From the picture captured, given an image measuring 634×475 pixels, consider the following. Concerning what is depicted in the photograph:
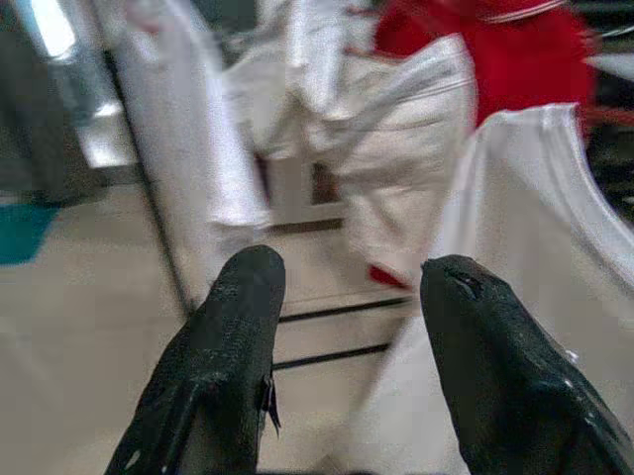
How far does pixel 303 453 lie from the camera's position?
795 mm

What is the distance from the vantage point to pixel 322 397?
877 millimetres

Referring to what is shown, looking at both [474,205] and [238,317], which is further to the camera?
[474,205]

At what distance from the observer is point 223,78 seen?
0.445 metres

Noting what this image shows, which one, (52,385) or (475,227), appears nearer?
(475,227)

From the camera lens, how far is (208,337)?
0.208ft

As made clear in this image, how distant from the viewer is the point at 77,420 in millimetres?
841

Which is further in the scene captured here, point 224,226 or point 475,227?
point 224,226

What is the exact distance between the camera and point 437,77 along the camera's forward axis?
1.692 feet

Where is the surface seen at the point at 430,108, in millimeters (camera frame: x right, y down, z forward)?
(151, -173, 538)

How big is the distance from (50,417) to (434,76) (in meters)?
0.981

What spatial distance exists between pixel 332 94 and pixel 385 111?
3.02 inches

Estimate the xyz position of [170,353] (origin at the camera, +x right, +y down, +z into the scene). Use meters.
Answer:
(-0.023, 0.018, 0.063)

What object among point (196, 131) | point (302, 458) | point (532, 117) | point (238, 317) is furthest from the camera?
point (302, 458)

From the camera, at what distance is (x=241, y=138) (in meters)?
0.478

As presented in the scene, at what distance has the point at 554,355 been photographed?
61mm

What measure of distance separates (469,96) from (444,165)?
0.333 ft

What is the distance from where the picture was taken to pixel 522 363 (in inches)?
2.39

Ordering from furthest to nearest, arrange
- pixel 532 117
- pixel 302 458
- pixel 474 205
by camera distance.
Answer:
pixel 302 458, pixel 474 205, pixel 532 117

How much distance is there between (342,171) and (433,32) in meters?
0.232

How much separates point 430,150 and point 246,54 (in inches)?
12.75

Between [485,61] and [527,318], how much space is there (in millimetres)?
579

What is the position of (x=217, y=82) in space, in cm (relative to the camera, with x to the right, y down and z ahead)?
(-11.2, -17.2, 44.7)
